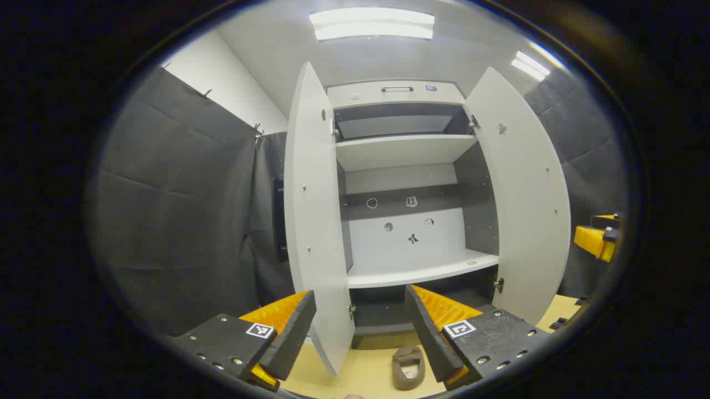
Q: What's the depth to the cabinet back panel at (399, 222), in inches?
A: approx. 27.3 inches
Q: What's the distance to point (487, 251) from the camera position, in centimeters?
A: approx. 46.5 centimeters
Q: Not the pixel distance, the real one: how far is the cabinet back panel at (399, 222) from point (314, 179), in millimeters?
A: approx. 482 millimeters
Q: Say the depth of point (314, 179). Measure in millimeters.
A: approx. 309 millimeters
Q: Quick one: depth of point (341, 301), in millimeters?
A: approx. 349 millimeters
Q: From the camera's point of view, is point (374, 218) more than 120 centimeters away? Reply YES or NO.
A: NO
